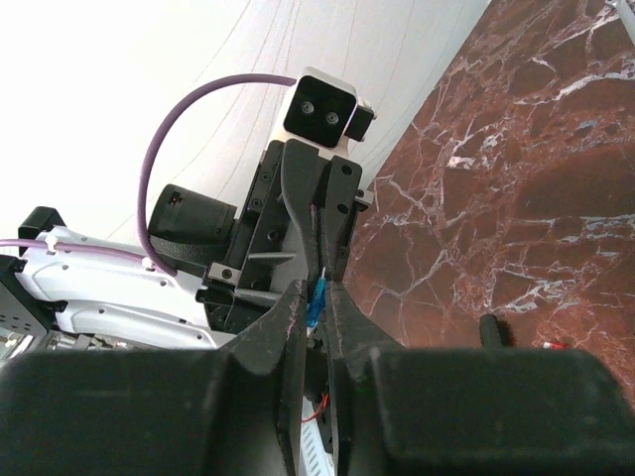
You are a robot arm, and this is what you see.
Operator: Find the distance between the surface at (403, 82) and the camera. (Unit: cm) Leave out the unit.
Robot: 70.0
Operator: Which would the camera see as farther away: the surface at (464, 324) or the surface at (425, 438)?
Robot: surface at (464, 324)
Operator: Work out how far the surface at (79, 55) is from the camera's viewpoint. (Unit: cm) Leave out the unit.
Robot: 60.9
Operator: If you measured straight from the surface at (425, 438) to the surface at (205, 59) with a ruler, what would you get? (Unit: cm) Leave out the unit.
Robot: 71.7
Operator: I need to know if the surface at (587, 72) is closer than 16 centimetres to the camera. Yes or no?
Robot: No.
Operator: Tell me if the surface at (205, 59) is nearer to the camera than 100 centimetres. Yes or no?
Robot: Yes.
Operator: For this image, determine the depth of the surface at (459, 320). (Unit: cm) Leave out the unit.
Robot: 38.8
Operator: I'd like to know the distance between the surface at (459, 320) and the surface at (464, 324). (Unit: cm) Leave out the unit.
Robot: 0.8
